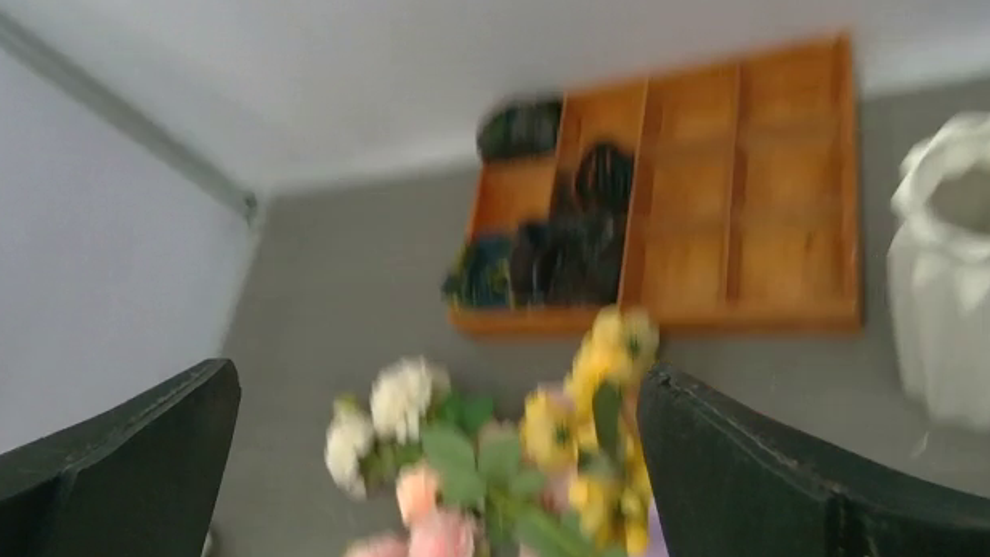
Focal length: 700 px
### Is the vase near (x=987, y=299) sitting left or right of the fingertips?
Should be right.

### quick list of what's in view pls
wooden divided tray, dark items, flowers, white ribbed container, gripper jaws

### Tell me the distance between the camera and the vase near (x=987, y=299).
Around 12.4 in.

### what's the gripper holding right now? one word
Nothing

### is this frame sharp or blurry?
It's blurry across most of the scene, while the gripper jaws look fairly sharp.

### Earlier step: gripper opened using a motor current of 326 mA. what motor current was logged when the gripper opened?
The logged motor current was 326 mA.

